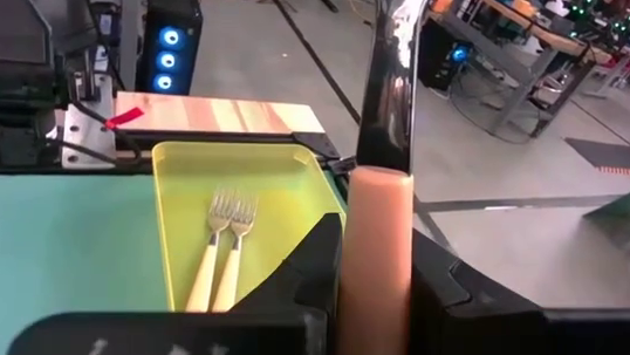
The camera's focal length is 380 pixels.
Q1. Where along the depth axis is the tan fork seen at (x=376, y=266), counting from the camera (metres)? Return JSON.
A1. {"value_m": 0.072}

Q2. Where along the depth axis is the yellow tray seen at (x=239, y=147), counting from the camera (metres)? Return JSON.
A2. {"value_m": 0.453}

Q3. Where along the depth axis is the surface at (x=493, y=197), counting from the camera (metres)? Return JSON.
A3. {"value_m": 2.301}

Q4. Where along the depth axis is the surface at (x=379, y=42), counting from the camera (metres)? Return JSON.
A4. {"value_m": 0.080}

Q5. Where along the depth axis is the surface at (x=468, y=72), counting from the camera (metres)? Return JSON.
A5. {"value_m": 3.584}

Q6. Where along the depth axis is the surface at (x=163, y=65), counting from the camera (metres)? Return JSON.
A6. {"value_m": 1.741}

